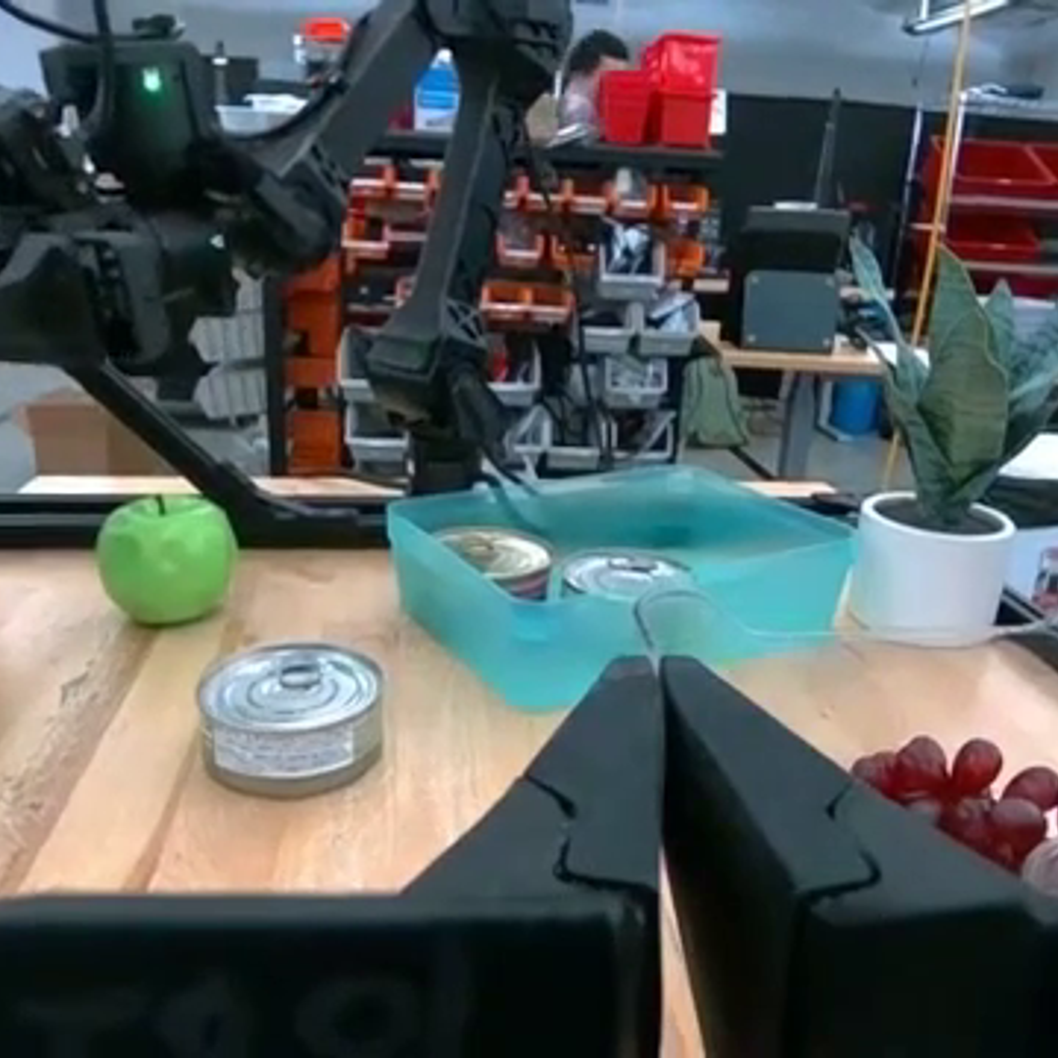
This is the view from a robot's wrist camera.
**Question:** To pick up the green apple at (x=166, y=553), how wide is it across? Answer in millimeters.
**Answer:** 77 mm

